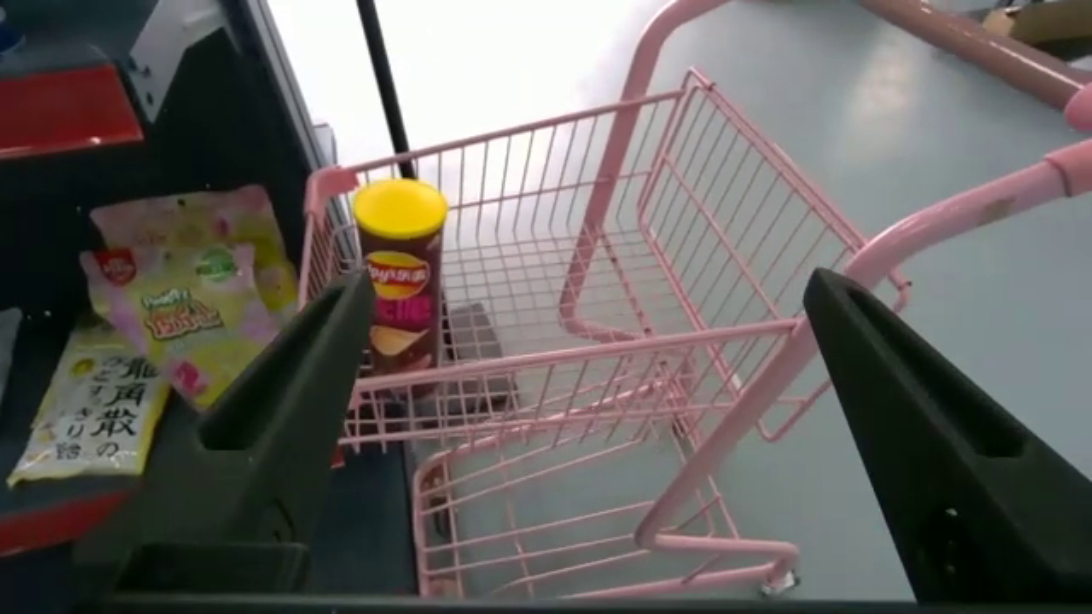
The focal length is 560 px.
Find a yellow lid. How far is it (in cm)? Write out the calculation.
Location: (400, 207)
Edges: (354, 209), (447, 209)
Size in the image = 447 − 354 = 93 px
Real size ≈ 6.7 cm
Distance = focal length × real size ÷ size in the image = 560 × 6.7 ÷ 93 = 40.3 cm
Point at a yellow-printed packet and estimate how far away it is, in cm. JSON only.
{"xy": [173, 295], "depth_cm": 56.2}
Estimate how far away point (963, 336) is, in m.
1.437
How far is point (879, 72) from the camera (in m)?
2.498
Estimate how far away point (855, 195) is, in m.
1.931
